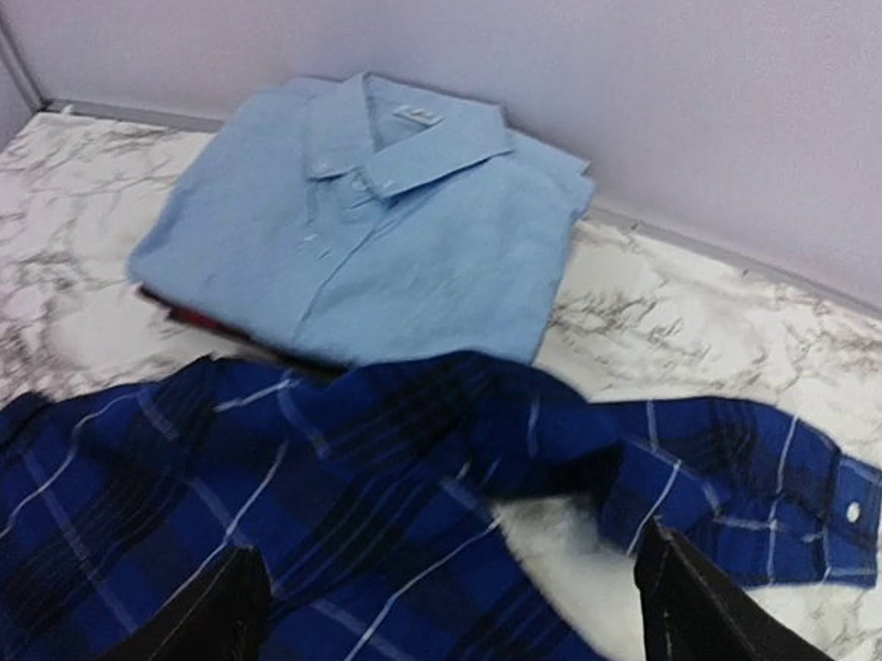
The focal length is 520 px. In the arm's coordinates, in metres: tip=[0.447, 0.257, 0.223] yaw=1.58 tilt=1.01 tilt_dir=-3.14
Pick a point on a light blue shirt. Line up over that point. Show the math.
Light blue shirt: at (366, 218)
Spot straight below the gripper: (438, 592)
Offset right in the image ≈ -0.042 m
Offset up in the image ≈ 0.213 m
Image right, in the arm's axes = (cos(yaw), sin(yaw)) = (cos(1.58), sin(1.58)) = (-0.009, 1.000)
Image up, in the arm's axes = (-sin(yaw), cos(yaw)) = (-1.000, -0.009)
Move = offset right × image right + offset up × image up = -0.042 × (-0.009, 1.000) + 0.213 × (-1.000, -0.009) = (-0.213, -0.044) m
New position = tip + move = (0.447, 0.257) + (-0.213, -0.044) = (0.234, 0.213) m
Distance to move = √((-0.213)² + (-0.044)²) = 0.217 m
Lined up before moving (within 0.02 m)? 0.217 ≥ 0.02, so no
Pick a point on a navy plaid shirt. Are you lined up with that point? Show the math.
Navy plaid shirt: at (105, 496)
Spot straight below the gripper: (438, 592)
Offset right in the image ≈ -0.225 m
Offset up in the image ≈ 0.043 m
Image right, in the arm's axes = (cos(yaw), sin(yaw)) = (cos(1.58), sin(1.58)) = (-0.009, 1.000)
Image up, in the arm's axes = (-sin(yaw), cos(yaw)) = (-1.000, -0.009)
Move = offset right × image right + offset up × image up = -0.225 × (-0.009, 1.000) + 0.043 × (-1.000, -0.009) = (-0.041, -0.225) m
New position = tip + move = (0.447, 0.257) + (-0.041, -0.225) = (0.406, 0.032) m
Distance to move = √((-0.041)² + (-0.225)²) = 0.229 m
Lined up (within 0.02 m)? 0.229 ≥ 0.02, so no
